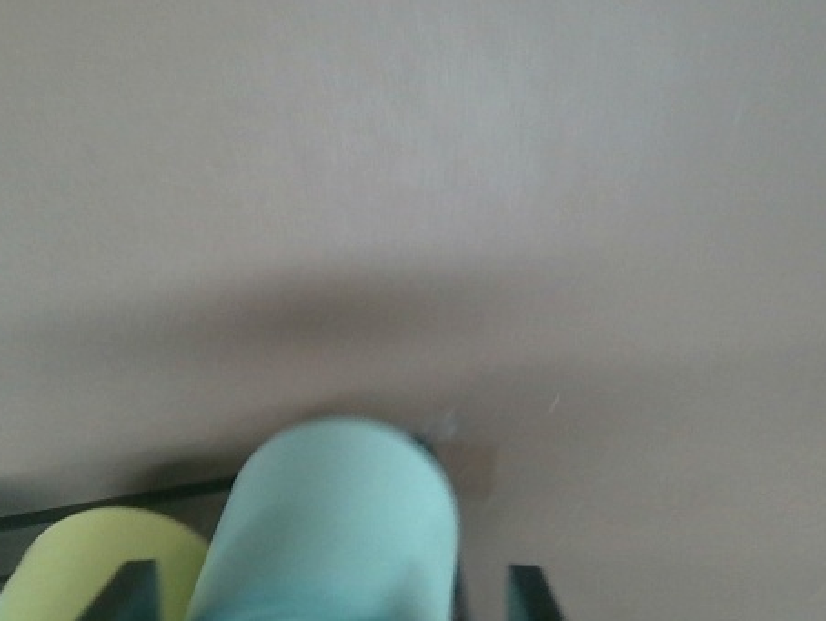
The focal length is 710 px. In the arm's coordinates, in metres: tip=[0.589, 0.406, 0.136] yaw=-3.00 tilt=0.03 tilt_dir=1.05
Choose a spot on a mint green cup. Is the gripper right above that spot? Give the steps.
Mint green cup: at (322, 596)
Spot straight below the gripper: (338, 590)
Error right in the picture: about -0.002 m
Error up in the picture: about 0.005 m
Picture right, in the arm's axes = (cos(yaw), sin(yaw)) = (cos(-3.00), sin(-3.00)) = (-0.990, -0.141)
Picture up, in the arm's axes = (-sin(yaw), cos(yaw)) = (0.141, -0.990)
Move = error right * picture right + error up * picture up = -0.002 * (-0.990, -0.141) + 0.005 * (0.141, -0.990) = (0.003, -0.005) m
Goal = tip + move = (0.589, 0.406) + (0.003, -0.005) = (0.592, 0.401) m
Distance to move = sqrt(0.003^2 + (-0.005)^2) = 0.006 m
Lined up (within 0.02 m)? 0.006 < 0.02, so yes
